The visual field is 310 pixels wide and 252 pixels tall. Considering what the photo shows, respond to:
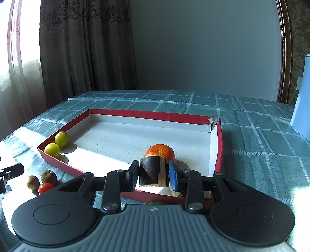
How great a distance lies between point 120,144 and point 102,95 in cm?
43.4

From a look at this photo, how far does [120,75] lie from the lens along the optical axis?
1.193 m

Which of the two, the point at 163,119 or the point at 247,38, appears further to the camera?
the point at 247,38

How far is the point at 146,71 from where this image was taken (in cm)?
125.8

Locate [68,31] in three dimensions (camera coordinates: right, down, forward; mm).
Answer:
(-555, -639, 669)

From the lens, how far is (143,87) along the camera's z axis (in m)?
1.358

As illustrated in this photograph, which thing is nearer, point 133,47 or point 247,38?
point 247,38

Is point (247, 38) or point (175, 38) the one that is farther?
point (175, 38)

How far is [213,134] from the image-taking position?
0.262m

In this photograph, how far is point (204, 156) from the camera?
0.751 ft

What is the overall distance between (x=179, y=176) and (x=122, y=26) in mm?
1401

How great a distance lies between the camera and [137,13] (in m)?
1.012

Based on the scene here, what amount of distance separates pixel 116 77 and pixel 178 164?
114.9cm

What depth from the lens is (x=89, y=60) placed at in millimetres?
900

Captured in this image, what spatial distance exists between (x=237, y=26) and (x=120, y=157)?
1.067m

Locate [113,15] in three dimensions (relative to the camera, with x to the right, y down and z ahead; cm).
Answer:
(-33.7, -96.5, 92.1)

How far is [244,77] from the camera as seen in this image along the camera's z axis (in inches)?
32.43
